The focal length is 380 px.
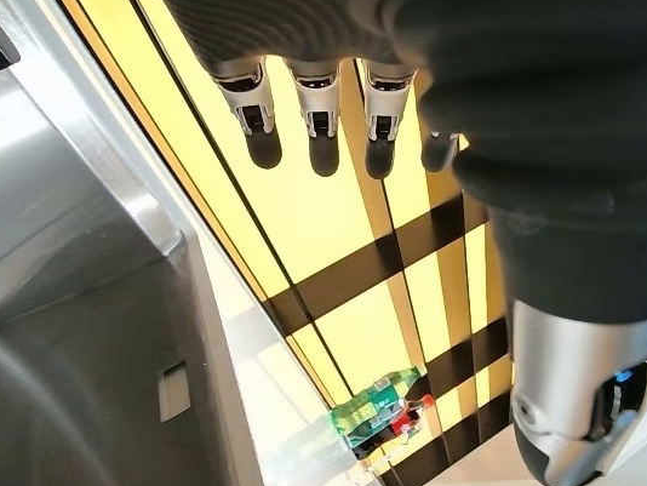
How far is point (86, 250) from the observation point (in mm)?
430

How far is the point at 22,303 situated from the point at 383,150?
1.499 ft

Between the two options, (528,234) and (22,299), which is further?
(22,299)

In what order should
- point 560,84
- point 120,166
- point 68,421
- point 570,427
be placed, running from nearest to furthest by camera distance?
point 560,84, point 570,427, point 68,421, point 120,166

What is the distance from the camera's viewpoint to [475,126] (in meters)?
0.06

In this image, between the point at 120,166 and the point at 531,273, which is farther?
the point at 120,166

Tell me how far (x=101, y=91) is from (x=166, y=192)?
0.11 metres

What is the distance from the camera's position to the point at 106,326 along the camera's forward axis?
396mm

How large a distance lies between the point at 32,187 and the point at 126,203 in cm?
8.0

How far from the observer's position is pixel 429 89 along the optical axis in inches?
2.67

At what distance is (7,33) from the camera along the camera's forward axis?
32.1cm

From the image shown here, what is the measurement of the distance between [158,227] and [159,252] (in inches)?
1.21

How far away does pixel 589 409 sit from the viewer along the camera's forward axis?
7.8 centimetres

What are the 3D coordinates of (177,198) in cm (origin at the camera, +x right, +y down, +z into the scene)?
(-17.7, -5.4, 47.5)

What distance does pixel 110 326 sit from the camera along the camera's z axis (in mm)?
393

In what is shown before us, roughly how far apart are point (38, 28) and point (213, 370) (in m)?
0.32

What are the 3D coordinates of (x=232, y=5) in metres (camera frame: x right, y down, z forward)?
(-0.017, -0.046, 0.077)

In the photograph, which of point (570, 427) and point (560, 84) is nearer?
point (560, 84)

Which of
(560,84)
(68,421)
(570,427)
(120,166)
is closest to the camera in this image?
(560,84)

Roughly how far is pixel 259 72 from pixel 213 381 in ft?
0.81

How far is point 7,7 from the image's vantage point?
1.045ft

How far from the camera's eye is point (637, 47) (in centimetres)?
4.6

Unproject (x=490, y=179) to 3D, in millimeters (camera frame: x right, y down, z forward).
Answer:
(29, -11, 66)
